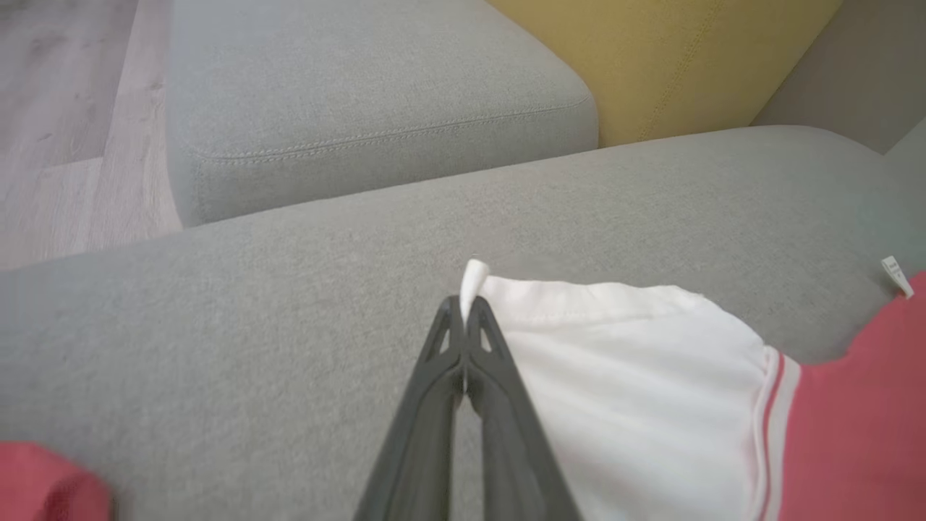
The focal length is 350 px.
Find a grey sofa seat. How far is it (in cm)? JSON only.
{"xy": [342, 96], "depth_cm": 37.7}
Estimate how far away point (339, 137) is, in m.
0.36
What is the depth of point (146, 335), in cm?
17.7
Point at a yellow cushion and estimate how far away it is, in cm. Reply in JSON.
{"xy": [683, 62], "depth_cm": 45.3}
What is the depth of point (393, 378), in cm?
17.1
